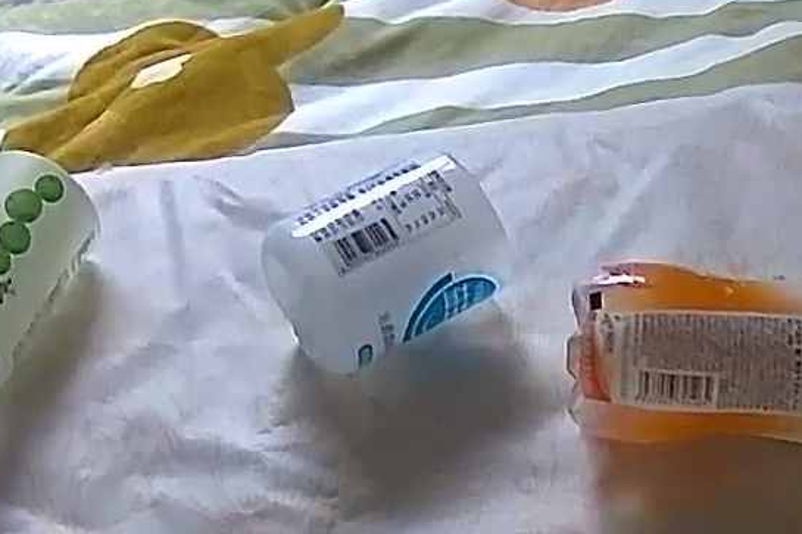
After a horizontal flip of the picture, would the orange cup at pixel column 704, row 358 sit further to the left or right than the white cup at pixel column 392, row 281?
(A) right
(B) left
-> B
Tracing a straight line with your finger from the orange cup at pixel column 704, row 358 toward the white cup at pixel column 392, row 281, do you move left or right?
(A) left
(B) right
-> A
